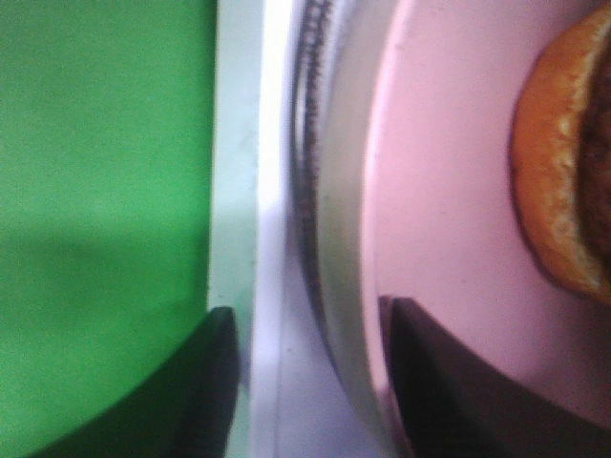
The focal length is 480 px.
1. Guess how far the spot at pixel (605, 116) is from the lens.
About 0.132 metres
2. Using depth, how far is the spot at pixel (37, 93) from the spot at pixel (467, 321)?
About 0.138 metres
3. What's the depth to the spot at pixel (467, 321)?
About 0.153 metres
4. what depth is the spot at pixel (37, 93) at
About 0.118 metres
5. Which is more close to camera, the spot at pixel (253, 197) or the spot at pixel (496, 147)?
The spot at pixel (253, 197)
